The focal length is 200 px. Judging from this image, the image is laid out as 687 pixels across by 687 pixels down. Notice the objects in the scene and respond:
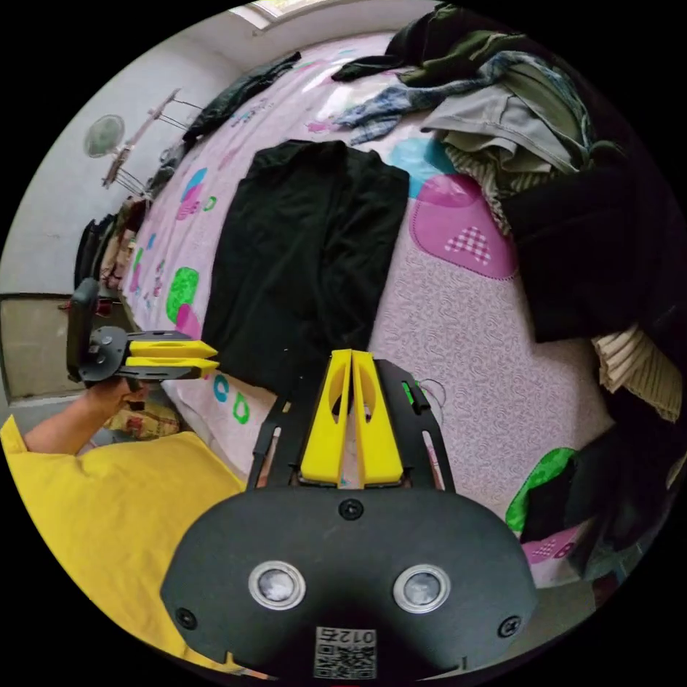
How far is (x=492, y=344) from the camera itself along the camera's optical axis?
0.628 ft

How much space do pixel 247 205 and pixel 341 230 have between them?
0.21 m

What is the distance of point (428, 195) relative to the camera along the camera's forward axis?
0.22m

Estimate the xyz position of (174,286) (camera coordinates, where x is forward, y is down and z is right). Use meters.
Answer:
(0.413, -0.153, -0.438)

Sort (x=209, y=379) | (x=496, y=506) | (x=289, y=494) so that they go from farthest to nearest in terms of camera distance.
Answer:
(x=209, y=379) → (x=496, y=506) → (x=289, y=494)

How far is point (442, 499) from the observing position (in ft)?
0.14

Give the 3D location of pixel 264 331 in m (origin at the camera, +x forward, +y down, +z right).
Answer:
(0.285, -0.019, -0.115)

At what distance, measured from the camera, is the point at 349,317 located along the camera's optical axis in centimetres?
24.0

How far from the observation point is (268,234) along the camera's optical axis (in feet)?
0.96

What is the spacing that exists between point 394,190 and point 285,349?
0.863ft

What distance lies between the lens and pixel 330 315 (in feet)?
0.80

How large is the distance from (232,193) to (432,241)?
1.473 feet

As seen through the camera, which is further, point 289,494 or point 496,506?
point 496,506

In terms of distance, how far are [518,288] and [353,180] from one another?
26.0 centimetres

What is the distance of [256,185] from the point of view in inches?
11.56

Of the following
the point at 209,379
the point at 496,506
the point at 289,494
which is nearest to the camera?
the point at 289,494

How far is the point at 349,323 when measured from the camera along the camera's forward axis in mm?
242

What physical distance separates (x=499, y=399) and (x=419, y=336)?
0.397 feet

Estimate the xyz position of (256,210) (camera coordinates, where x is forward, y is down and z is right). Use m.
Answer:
(0.300, -0.236, -0.155)

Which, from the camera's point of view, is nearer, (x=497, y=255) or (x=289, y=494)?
(x=289, y=494)

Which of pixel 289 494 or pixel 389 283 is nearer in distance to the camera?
pixel 289 494

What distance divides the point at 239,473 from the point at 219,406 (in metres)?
0.13

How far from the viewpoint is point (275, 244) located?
0.29 meters
